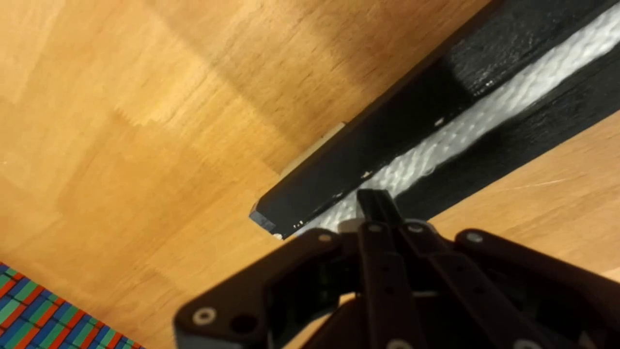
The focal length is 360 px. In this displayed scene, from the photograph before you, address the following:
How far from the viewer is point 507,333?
0.236 ft

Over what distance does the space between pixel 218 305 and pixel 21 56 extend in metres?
0.26

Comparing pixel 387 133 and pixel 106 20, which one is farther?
pixel 106 20

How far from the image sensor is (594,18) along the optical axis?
0.13 m

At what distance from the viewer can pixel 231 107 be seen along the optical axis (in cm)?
23.8

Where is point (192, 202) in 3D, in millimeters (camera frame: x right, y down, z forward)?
(-98, 21, 293)

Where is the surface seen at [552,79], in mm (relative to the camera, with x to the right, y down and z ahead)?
(96, -39, 142)

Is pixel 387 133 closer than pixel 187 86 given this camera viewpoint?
Yes

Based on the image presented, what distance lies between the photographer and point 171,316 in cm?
39.5

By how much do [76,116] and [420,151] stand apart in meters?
0.24

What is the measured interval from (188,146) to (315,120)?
3.86 inches

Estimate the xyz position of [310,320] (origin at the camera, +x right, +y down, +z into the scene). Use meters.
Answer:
(0.000, 0.046, 0.115)

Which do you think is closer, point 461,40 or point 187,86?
point 461,40

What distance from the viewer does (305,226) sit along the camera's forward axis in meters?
0.21

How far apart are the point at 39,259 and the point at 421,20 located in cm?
42.4

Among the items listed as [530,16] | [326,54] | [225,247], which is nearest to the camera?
[530,16]

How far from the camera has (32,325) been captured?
24.03 inches

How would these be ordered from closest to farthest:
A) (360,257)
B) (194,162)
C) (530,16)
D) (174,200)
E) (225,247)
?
(360,257) < (530,16) < (194,162) < (174,200) < (225,247)

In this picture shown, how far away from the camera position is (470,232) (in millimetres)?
123

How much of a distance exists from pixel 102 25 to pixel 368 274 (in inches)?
8.87

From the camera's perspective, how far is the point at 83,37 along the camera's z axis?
0.23m

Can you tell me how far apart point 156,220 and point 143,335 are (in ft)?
0.67

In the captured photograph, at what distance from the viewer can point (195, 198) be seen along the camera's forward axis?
0.29 meters
